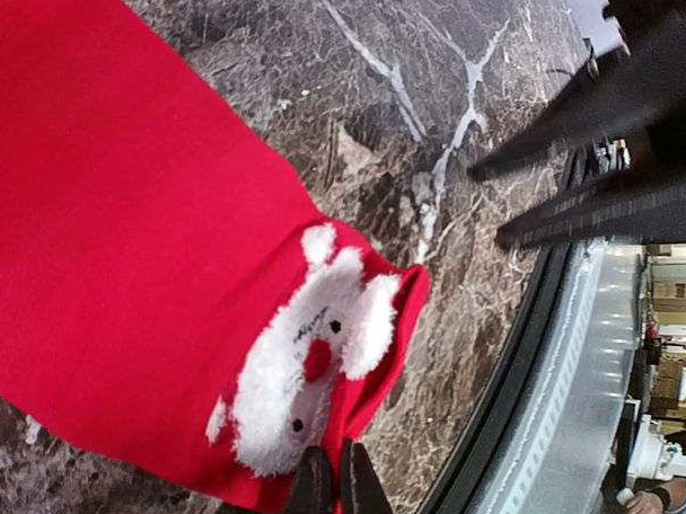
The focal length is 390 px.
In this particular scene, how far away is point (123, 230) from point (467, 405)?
0.505 feet

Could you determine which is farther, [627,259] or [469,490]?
[627,259]

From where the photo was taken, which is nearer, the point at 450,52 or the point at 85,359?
the point at 85,359

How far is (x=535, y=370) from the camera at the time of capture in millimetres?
211

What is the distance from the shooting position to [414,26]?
14.4 cm

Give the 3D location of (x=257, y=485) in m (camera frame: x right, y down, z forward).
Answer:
(-0.021, 0.058, 0.085)

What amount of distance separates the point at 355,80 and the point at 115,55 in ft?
0.253

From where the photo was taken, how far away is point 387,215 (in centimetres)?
12.7

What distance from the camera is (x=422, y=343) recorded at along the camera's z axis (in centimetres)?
13.8

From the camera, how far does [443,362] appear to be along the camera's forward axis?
14.7cm

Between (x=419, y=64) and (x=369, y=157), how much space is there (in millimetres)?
56

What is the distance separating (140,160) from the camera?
0.070 m

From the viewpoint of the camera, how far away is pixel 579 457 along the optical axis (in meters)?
0.307

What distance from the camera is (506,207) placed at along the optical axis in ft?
0.611

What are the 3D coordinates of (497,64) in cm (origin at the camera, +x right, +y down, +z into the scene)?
(9.1, -11.1, 19.5)

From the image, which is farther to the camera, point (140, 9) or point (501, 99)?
point (501, 99)

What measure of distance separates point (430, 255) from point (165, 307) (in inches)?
3.85
